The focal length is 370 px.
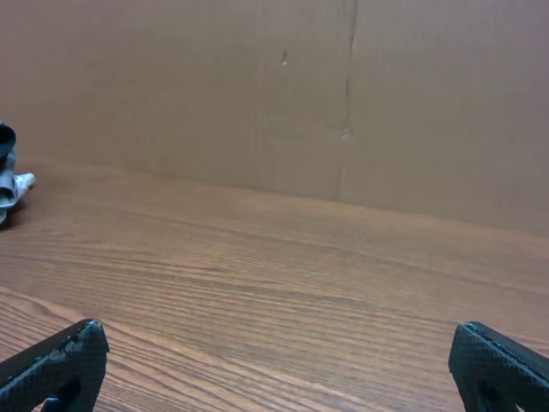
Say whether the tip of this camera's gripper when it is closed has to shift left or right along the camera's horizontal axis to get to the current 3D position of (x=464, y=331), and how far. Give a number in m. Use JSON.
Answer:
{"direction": "right", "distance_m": 0.046}

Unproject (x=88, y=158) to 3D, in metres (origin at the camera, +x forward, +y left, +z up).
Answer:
(0.785, 0.393, 0.100)

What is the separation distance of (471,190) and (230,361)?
440 mm

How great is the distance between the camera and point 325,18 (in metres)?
0.522

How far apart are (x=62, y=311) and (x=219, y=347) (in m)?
0.170

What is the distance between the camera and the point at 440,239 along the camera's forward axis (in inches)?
20.74

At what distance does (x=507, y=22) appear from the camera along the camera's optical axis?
456 mm

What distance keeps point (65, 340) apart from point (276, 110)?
559mm

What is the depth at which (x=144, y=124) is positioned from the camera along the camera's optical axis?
2.295ft

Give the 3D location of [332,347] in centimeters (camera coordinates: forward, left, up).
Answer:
(34.2, -5.4, -13.1)

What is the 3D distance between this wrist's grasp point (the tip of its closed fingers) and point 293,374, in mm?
245

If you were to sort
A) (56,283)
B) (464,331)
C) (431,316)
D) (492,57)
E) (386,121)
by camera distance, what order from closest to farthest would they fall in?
(464,331), (431,316), (56,283), (492,57), (386,121)

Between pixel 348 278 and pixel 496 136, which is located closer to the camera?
pixel 348 278

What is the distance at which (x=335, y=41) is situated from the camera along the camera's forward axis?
0.531 metres

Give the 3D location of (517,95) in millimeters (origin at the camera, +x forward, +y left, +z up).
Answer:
(486, -324, 147)

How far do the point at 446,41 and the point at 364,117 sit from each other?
146 mm

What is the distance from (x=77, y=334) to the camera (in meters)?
0.083

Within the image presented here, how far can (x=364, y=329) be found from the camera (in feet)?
1.197

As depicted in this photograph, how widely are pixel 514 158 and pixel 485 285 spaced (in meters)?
0.206

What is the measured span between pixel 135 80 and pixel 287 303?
500 mm

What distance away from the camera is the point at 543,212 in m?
0.535

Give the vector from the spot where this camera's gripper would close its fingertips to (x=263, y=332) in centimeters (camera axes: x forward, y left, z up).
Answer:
(26.2, 1.1, -8.7)

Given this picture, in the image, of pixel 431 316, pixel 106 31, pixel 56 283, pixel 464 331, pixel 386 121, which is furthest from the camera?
pixel 106 31

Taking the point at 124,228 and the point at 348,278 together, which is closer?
the point at 348,278

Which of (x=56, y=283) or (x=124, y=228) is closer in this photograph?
(x=56, y=283)

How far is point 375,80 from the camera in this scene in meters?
0.537

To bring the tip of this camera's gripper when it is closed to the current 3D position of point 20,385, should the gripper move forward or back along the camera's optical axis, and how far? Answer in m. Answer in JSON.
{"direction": "back", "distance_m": 0.030}
